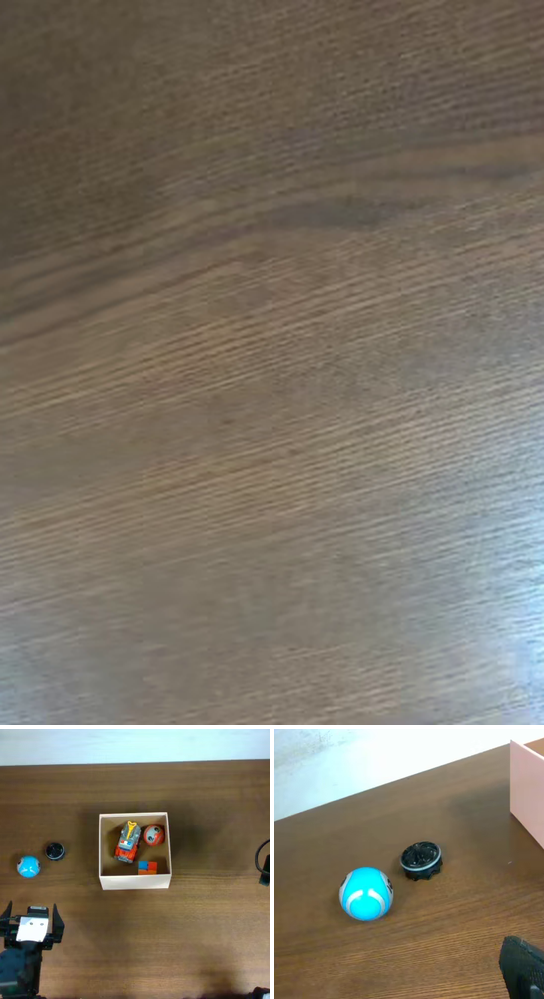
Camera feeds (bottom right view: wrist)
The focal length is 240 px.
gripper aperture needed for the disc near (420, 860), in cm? Maybe 5.2 cm.
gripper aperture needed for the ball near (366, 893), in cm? Maybe 5.8 cm.
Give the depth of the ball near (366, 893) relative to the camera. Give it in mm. Approximately 250 mm.
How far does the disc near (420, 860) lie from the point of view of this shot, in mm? The depth is 304 mm.
